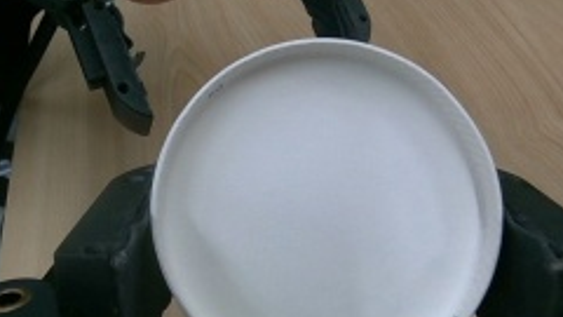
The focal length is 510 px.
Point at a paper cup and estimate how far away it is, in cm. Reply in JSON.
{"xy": [324, 191], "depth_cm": 8.2}
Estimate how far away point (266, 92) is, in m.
0.08
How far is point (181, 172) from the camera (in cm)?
8.3
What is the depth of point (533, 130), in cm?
26.8
